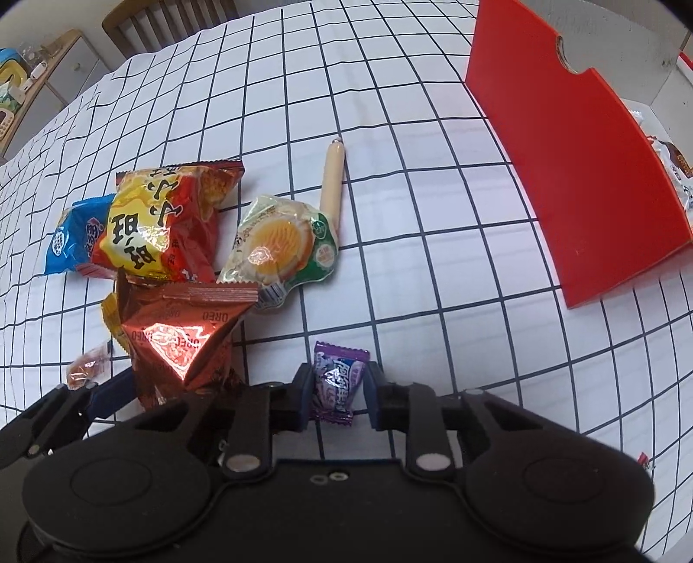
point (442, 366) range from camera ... 16.4 centimetres
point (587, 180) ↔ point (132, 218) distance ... 23.9 centimetres
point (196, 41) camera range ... 29.2 centimetres
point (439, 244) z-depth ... 18.2 centimetres
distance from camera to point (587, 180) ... 11.7 centimetres
